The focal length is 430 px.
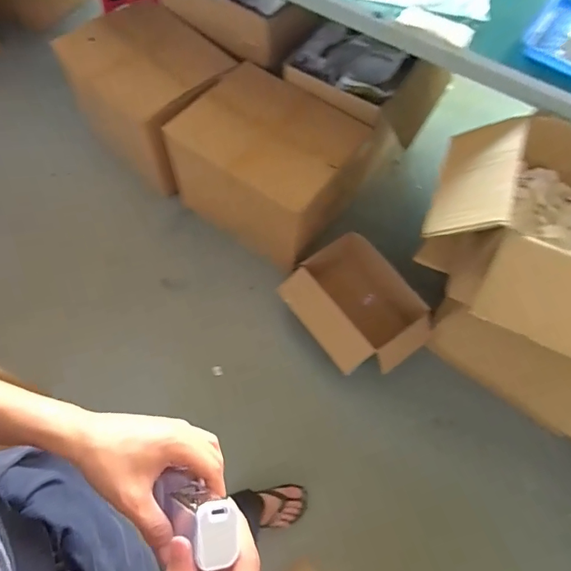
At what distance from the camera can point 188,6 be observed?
60.04 inches

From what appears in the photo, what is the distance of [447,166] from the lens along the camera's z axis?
3.302 ft

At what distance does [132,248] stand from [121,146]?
0.400 metres

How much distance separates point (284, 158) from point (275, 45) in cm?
50.8

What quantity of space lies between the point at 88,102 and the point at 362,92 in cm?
104.9

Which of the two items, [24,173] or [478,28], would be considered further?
[24,173]

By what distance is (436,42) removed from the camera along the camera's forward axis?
1016 mm

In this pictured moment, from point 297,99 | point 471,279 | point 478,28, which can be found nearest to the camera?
point 471,279

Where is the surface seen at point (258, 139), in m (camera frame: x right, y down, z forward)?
(-0.085, -0.465, 1.374)

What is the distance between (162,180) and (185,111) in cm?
33.3

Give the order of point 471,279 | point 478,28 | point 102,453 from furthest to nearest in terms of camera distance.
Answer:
point 478,28 → point 471,279 → point 102,453

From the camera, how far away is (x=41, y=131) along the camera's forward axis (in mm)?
1770

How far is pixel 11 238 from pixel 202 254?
0.805m

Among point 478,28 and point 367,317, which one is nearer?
point 478,28

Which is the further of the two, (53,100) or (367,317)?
(53,100)

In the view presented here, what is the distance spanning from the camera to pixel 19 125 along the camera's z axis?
1.799 meters

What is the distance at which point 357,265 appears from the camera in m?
1.472

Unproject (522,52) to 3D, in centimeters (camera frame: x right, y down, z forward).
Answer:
(54.5, -53.6, 99.3)

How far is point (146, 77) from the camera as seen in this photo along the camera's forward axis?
1.626 metres

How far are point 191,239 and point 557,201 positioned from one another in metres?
1.176

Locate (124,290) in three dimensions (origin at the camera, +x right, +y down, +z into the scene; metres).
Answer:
(-0.621, 0.018, 1.669)

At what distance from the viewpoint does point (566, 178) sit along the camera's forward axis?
1.047m

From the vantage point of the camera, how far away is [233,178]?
1.358m
